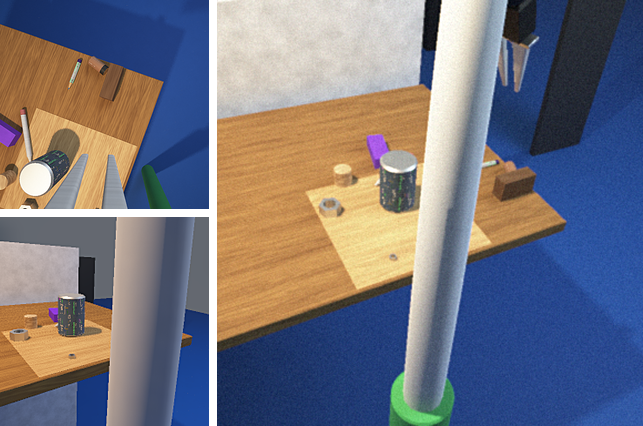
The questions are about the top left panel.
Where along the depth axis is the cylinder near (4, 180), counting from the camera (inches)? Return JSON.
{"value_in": 18.2}
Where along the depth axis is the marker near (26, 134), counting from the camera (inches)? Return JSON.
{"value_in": 19.1}
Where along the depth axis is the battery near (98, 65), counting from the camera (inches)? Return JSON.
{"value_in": 17.9}
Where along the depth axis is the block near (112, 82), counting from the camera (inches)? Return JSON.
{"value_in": 16.7}
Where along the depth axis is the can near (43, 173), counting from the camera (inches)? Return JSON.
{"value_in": 14.7}
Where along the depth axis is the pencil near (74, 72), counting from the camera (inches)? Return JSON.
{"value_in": 18.8}
